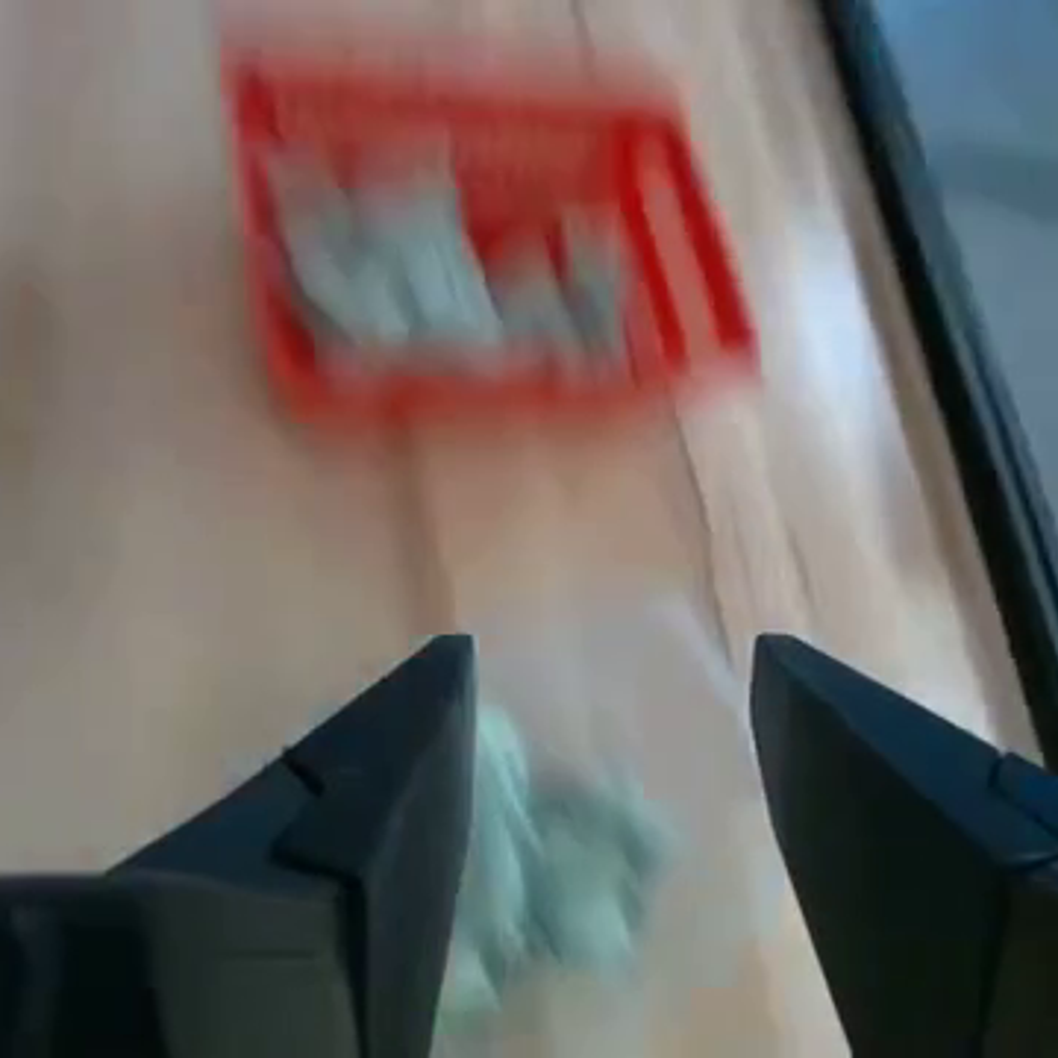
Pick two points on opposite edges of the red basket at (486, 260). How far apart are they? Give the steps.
True size ≈ 11.6 cm
Edge pixels: (485, 66), (496, 425)
Apparent size = √((496 - 485)² + (425 - 66)²) = 359 px
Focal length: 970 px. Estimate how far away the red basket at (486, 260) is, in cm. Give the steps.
Distance from the camera = focal length × true size / apparent size = 970 × 11.6 / 359 = 31.3 cm
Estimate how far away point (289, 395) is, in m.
0.277
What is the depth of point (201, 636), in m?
0.253
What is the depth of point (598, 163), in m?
0.337
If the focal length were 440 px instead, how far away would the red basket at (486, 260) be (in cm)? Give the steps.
Distance from the camera = focal length × true size / apparent size = 440 × 11.6 / 359 = 14.2 cm
